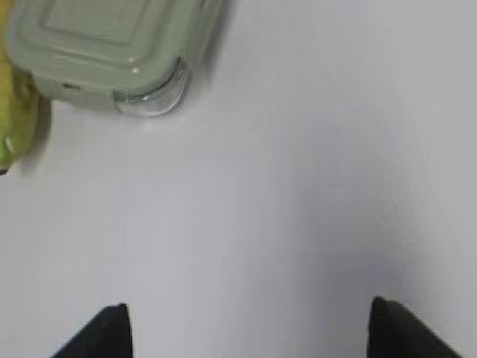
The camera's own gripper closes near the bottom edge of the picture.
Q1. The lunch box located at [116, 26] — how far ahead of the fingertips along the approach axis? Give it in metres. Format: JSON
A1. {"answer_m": 0.224}

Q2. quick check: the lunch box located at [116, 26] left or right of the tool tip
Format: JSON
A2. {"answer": "left"}

